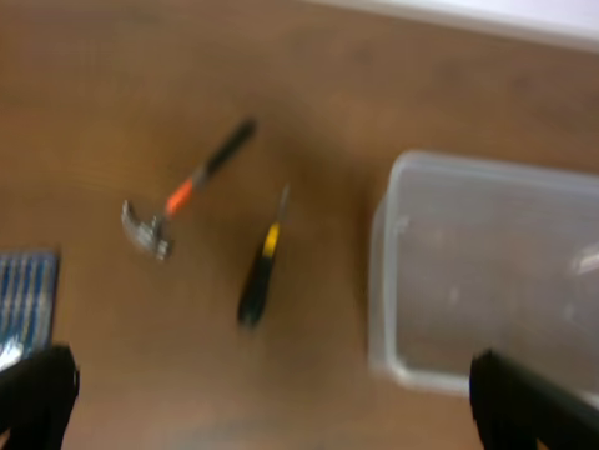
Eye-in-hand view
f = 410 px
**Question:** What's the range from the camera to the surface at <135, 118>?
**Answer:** 44.7cm

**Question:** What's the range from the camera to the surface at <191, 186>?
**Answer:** 41.9cm

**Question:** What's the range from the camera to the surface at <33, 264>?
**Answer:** 36.9cm

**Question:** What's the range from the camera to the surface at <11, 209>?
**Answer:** 39.2cm

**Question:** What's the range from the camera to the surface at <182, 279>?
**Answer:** 38.8cm

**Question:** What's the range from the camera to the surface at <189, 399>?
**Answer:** 35.1cm

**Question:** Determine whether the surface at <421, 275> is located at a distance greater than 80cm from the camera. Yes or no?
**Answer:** No

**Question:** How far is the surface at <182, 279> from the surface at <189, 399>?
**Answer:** 10.9cm

